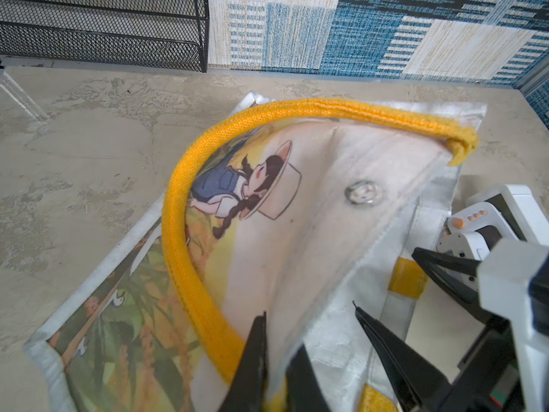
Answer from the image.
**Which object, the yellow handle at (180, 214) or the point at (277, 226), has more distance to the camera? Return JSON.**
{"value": "yellow handle at (180, 214)"}

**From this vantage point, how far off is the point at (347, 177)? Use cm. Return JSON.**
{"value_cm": 8.9}

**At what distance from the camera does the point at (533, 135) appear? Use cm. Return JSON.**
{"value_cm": 50.8}

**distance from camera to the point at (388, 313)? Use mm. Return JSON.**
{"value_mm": 271}

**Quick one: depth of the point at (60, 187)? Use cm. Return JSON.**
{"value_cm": 32.6}

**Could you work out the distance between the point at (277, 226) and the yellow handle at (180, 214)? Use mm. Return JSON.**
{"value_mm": 67}

